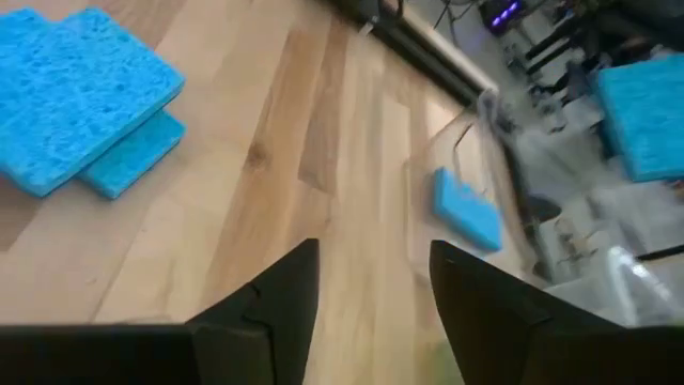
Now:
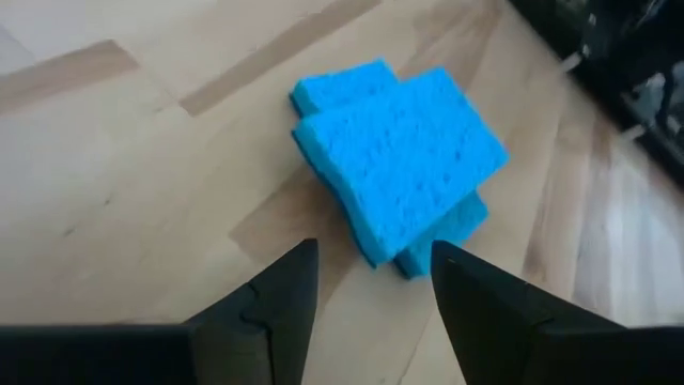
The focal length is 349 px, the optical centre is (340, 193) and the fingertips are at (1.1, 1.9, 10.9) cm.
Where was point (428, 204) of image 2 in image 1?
[85, 135]
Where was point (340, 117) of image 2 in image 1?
out of view
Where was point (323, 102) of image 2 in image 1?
out of view
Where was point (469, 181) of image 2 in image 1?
[135, 106]
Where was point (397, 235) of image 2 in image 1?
[47, 168]
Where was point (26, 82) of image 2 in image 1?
out of view
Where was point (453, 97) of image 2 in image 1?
[112, 35]
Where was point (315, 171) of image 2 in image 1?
out of view
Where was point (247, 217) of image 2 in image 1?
out of view
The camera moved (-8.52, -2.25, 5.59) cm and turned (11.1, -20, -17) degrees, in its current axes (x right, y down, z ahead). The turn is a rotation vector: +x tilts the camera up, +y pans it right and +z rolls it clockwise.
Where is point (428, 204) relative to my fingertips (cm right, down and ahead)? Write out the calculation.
Same point in image 1: (85, 135)
Lens distortion: small
Without the rotation = (85, 135) rotated by (-11.1, 20, 17) degrees = (255, 163)
Disparity in x = 255 - 428 = -173 px
Pixels from centre = 255 - 340 = -85 px
Depth = (focal length × move right - pixels from centre × move ahead) / disparity = (349 × (-8.52) - (-85) × 5.59) / (-173) = (-2973.48 - (-475.15)) / (-173) = -2498.33 / (-173) = 14.4 cm
Right of the camera = (x - centre x) × depth / focal length = (428 - 340) × 14.4 / 349 = 3.6 cm
Down from the camera = (y - centre y) × depth / focal length = (204 - 193) × 14.4 / 349 = 0.5 cm
Offset = (right, down, depth) - fingertips = (3.6, 0.5, 14.4) - (1.1, 1.9, 10.9) = (2.5, -1.4, 3.5) cm
Between the fingers? no
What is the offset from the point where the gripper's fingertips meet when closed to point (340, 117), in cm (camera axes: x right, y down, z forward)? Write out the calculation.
Same point in image 1: out of view, so can't triangulate
Depth ≈ 13.8 cm
Right of the camera = (x - centre x) × depth / focal length = (340 - 340) × 13.8 / 349 = 0.0 cm
Down from the camera = (y - centre y) × depth / focal length = (117 - 193) × 13.8 / 349 = -3.0 cm
Offset = (right, down, depth) - fingertips = (0.0, -3.0, 13.8) - (1.1, 1.9, 10.9) = (-1.1, -4.9, 2.9) cm
Between the fingers? no
